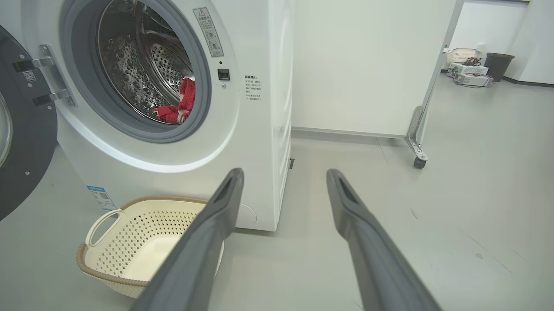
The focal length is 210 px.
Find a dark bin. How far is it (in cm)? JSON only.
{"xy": [497, 65], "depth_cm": 196.3}
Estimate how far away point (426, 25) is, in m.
0.713
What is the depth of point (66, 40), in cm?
38.3
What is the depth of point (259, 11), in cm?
30.8
